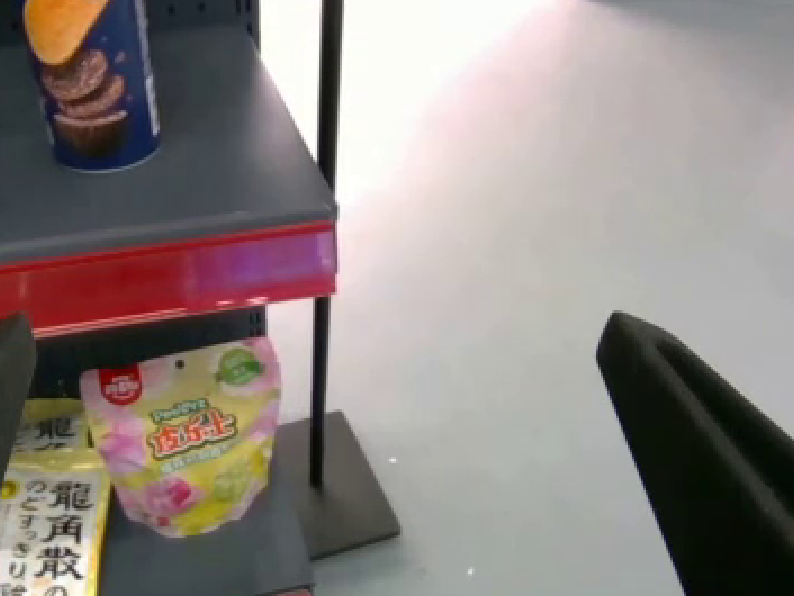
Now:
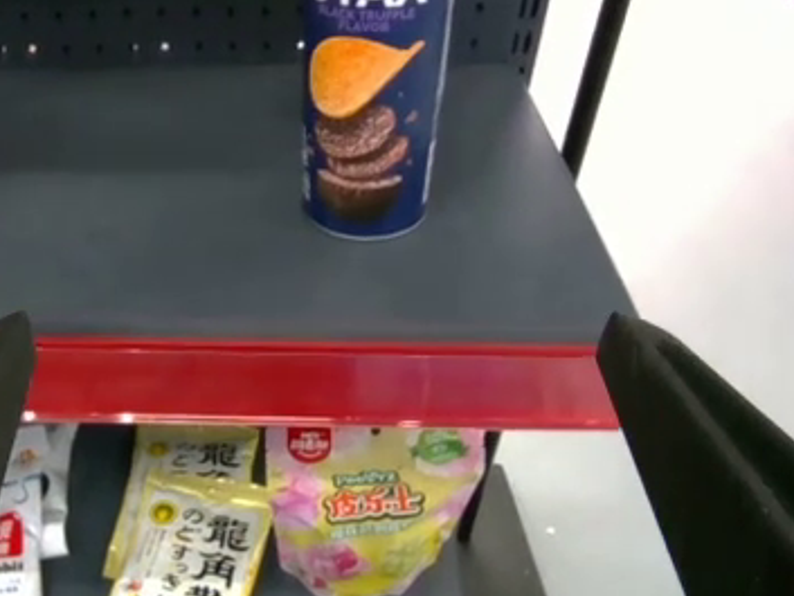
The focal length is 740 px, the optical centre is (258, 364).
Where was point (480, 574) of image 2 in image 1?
[334, 508]
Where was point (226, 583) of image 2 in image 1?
[75, 540]
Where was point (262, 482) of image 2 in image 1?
[92, 439]
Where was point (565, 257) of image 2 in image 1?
[276, 164]
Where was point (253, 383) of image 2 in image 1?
[19, 301]
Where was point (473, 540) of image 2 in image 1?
[325, 482]
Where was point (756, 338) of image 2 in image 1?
[541, 262]
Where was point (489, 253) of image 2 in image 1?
[214, 169]
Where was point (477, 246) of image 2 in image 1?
[204, 165]
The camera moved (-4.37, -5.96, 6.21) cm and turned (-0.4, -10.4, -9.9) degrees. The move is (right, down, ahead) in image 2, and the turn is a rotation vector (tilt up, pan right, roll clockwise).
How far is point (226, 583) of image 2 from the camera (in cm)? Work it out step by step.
In image 1: (75, 540)
Lens distortion: small
With the camera's turn undone = (75, 540) rotated by (0.4, 10.4, 9.9) degrees = (186, 508)
Disparity in y = 508 − 583 = -75 px
Pixels from centre = 508 − 364 = 144 px
Depth = (focal length × move down − pixels from centre × move ahead) ÷ disparity = (740 × (-5.96) − 144 × 6.21) ÷ (-75) = (-4410.4 − 894.24) ÷ (-75) = -5304.64 ÷ (-75) = 70.7 cm
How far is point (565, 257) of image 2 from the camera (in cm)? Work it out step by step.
In image 1: (276, 164)
Lens distortion: small
With the camera's turn undone = (276, 164) rotated by (0.4, 10.4, 9.9) degrees = (448, 171)
Disparity in x = 448 − 565 = -117 px
Pixels from centre = 448 − 258 = 190 px
Depth = (focal length × move right − pixels from centre × move ahead) ÷ disparity = (740 × (-4.37) − 190 × 6.21) ÷ (-117) = (-3233.8 − 1179.9) ÷ (-117) = -4413.7 ÷ (-117) = 37.7 cm
